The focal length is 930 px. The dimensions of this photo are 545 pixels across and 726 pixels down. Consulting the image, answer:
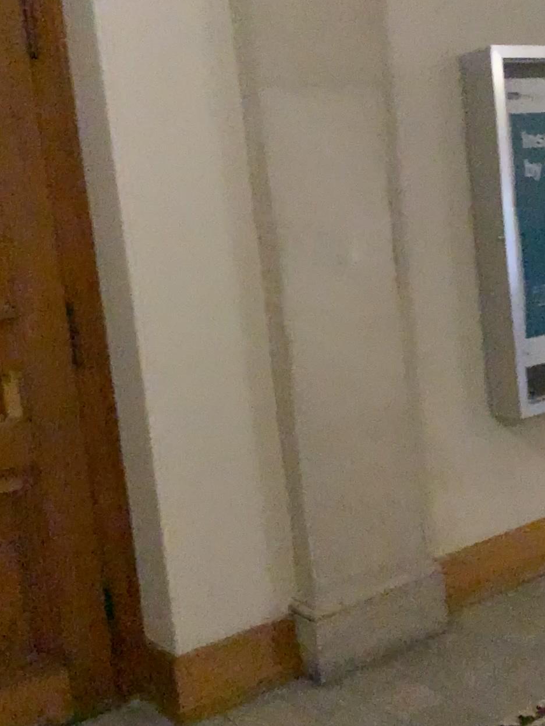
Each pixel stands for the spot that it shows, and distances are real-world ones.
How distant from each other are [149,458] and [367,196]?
1215mm

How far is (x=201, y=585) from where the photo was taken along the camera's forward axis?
10.4 feet

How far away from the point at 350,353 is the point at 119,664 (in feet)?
4.44

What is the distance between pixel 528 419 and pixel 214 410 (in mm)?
1531

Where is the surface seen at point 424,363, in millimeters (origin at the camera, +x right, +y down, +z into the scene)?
(603, -1, 3667)

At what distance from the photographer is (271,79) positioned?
3.07 meters

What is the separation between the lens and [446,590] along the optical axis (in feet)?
12.1

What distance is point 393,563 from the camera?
348cm

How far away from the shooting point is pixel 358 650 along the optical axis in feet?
11.0

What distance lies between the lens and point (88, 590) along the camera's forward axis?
10.6ft

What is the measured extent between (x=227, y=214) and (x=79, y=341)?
664 millimetres

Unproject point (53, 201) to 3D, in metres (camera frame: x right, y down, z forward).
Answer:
(-0.73, -0.54, 3.06)

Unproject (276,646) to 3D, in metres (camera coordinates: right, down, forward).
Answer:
(0.01, 1.00, 3.32)

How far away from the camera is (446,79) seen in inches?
143

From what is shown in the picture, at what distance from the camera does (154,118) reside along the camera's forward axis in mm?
2971

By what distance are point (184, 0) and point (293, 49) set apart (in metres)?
0.39

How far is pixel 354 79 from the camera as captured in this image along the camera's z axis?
3.26 m

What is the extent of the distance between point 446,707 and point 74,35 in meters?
2.46
